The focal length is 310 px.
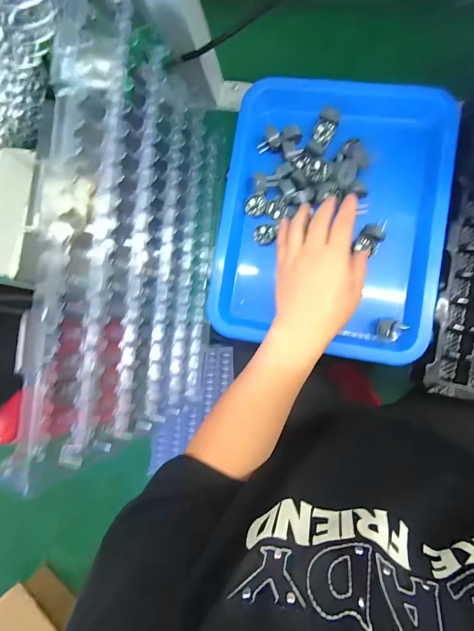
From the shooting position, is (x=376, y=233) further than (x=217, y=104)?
No

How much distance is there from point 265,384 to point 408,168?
324 mm

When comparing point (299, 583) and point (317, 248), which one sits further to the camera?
point (317, 248)

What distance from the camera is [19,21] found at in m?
0.259

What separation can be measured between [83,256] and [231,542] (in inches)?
9.81

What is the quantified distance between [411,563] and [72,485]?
180.3cm

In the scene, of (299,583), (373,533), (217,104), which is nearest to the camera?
(299,583)

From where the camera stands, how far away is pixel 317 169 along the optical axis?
1.187ft

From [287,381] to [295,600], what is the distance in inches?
6.71

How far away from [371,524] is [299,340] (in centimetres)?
16.3

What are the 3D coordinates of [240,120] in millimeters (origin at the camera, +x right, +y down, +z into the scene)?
(5, -254, 390)

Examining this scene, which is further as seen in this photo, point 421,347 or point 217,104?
point 217,104

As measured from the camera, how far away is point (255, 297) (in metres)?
0.421

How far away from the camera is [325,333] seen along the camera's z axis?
32.0 cm

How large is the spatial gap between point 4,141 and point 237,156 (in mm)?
307

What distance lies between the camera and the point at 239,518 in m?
0.277

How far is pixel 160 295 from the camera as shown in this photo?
0.322 metres

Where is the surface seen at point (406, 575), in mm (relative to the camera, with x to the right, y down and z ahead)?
(124, 187, 228)

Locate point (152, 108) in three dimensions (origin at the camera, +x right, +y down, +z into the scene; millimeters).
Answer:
(-78, -196, 289)

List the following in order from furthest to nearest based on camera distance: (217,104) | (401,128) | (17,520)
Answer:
(17,520) → (217,104) → (401,128)

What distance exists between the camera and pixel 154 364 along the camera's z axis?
0.330 meters

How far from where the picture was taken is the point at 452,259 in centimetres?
33.6

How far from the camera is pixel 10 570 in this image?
144.9 centimetres
